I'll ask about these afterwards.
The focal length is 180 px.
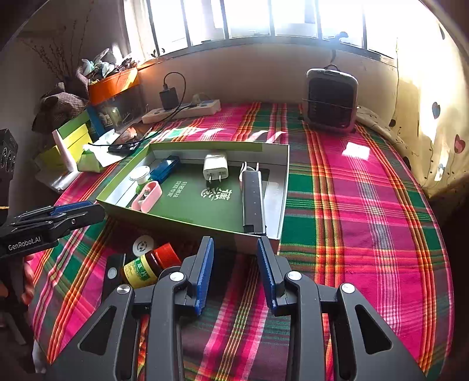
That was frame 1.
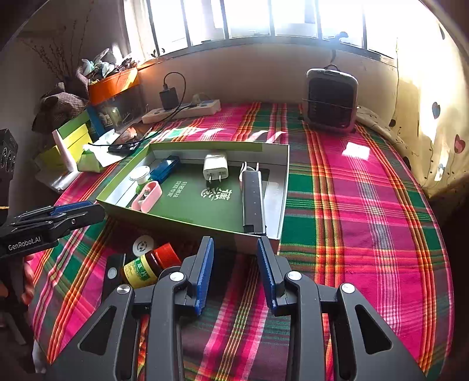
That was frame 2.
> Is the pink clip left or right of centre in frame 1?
left
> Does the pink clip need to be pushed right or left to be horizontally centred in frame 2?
right
